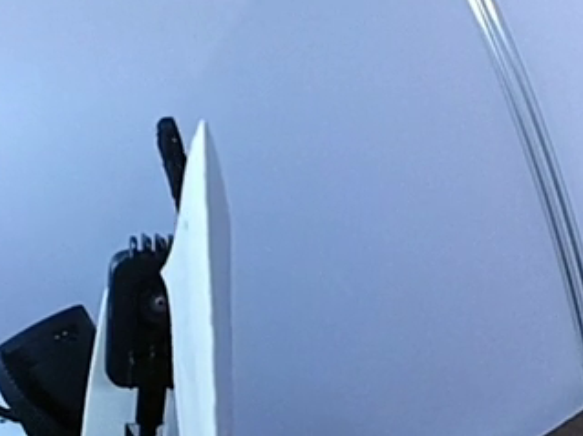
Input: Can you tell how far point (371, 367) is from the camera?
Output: 30.3 inches
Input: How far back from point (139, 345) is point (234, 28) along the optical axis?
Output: 20.8 inches
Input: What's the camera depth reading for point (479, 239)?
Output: 32.6 inches
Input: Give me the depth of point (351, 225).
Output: 30.3 inches
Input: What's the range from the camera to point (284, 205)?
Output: 29.3 inches
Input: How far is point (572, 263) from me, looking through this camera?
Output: 33.7 inches
